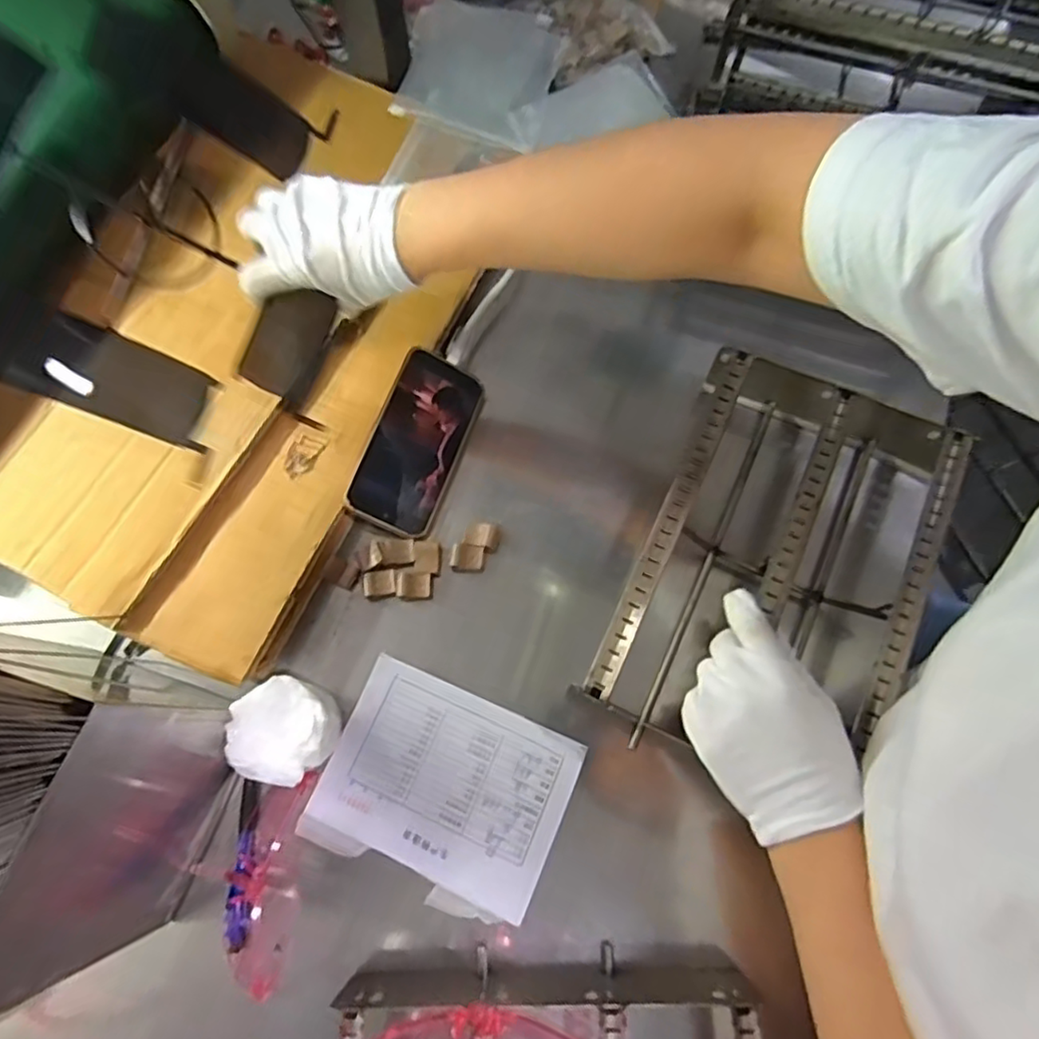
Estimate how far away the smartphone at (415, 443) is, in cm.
54.3
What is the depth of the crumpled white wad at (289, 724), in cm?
45.7
